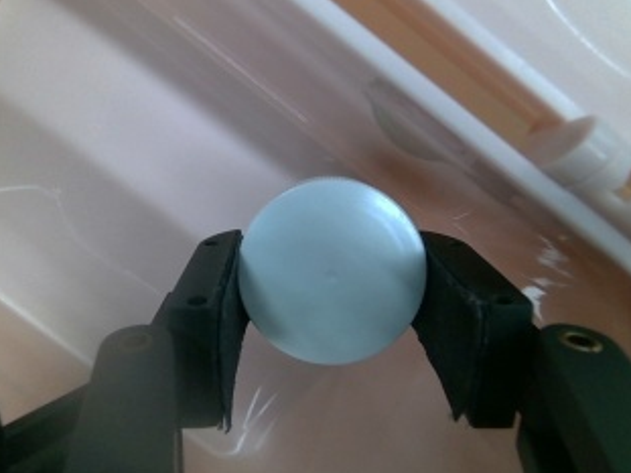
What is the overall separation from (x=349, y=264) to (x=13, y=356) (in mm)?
160

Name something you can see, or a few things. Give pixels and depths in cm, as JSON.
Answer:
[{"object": "pale blue ball", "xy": [327, 271], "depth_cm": 8.9}]

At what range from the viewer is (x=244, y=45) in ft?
0.566

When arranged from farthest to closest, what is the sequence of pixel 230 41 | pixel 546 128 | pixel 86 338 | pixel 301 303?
pixel 86 338, pixel 230 41, pixel 301 303, pixel 546 128

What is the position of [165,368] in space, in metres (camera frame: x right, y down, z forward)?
(-0.022, 0.019, 0.062)

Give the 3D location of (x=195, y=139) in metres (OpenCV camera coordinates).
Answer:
(-0.050, -0.041, 0.181)

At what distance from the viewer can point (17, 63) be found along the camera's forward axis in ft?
0.575

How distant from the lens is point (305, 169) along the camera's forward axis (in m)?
0.183

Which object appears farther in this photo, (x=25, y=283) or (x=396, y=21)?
(x=25, y=283)

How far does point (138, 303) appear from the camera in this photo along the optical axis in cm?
19.3

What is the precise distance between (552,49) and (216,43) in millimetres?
134

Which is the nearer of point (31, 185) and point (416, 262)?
point (416, 262)

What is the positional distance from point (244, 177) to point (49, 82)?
9.0cm

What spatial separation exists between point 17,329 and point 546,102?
0.211 metres

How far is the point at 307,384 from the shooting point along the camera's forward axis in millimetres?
201

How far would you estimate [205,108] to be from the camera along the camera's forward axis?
179 mm

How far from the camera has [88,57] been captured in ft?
0.574

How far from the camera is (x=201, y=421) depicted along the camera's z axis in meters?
0.076
